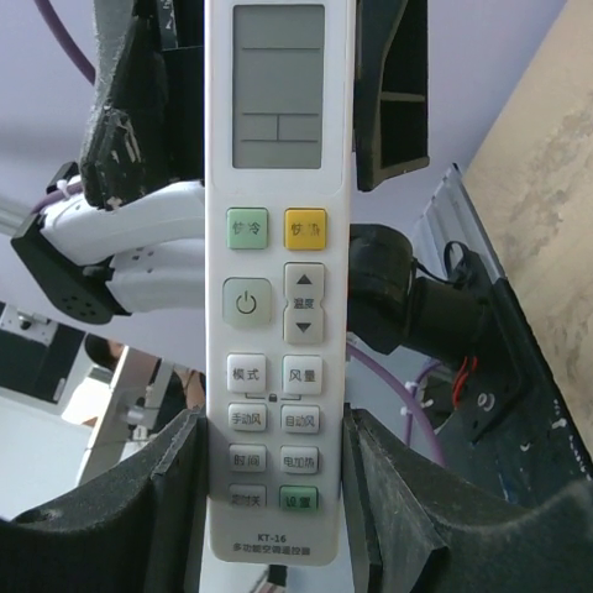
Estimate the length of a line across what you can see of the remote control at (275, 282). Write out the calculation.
Actual size ≈ 3.4 cm
Opposite edges: (206, 282), (346, 282)
Apparent size = 346 - 206 = 140 px
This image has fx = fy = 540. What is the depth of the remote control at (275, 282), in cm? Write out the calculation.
Distance from the camera = focal length * actual size / apparent size = 540 * 3.4 / 140 = 13.1 cm
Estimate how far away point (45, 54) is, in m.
0.660
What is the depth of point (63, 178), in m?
0.454
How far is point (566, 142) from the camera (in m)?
0.445
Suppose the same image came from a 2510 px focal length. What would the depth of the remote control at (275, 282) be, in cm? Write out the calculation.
Distance from the camera = focal length * actual size / apparent size = 2510 * 3.4 / 140 = 61.0 cm
